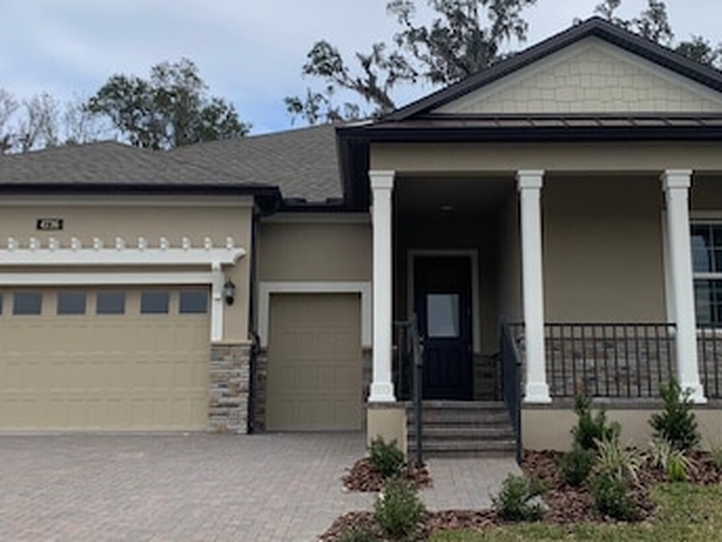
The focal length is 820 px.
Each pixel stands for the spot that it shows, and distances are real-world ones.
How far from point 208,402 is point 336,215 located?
347 cm

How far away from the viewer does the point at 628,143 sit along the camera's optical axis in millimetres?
9937

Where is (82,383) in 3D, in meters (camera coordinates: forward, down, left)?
(12.25, 1.62, 4.05)

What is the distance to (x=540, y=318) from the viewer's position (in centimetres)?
960

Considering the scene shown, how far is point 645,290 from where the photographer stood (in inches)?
449

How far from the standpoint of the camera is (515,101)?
10.8m

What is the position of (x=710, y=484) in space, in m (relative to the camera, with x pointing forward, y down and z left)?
(7.45, 1.95, -3.22)

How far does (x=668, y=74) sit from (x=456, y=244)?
4509 mm

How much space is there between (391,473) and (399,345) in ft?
11.5

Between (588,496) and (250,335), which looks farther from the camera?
(250,335)

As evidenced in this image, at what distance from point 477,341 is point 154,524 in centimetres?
753

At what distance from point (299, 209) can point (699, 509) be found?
7985 millimetres

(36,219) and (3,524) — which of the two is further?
(36,219)

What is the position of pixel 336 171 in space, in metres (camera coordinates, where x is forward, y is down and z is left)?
(14.78, -1.82, 0.43)

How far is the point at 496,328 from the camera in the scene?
13.1 metres

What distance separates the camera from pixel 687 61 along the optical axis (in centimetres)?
1042

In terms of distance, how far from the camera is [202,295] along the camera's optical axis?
1238cm

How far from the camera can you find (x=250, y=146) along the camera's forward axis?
17.0 m

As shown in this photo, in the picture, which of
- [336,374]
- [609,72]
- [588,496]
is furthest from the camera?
[336,374]

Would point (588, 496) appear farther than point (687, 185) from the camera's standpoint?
No

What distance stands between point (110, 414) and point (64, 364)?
40.0 inches

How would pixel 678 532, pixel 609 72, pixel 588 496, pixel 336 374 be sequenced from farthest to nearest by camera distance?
pixel 336 374
pixel 609 72
pixel 588 496
pixel 678 532

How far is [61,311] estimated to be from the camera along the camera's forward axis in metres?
12.4
